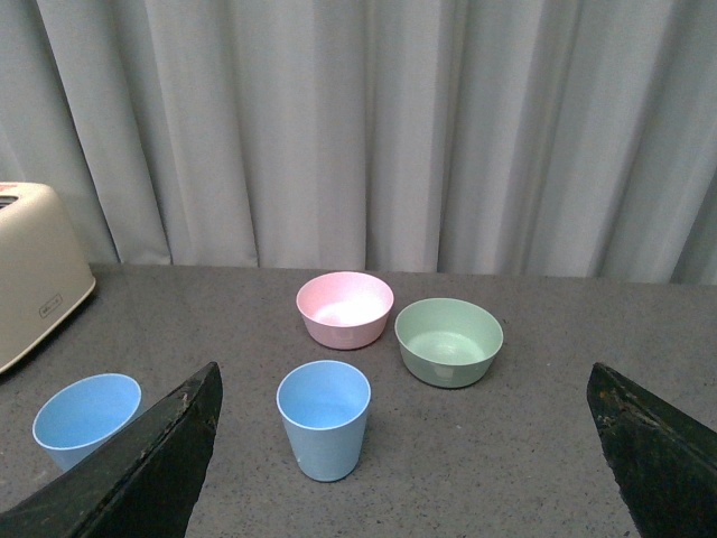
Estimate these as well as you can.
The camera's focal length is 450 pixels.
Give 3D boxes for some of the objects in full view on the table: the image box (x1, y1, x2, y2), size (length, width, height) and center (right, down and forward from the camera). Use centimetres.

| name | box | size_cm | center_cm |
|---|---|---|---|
| blue cup | [277, 360, 371, 482] | [7.5, 7.5, 8.2] | [-2.7, 13.7, 38.6] |

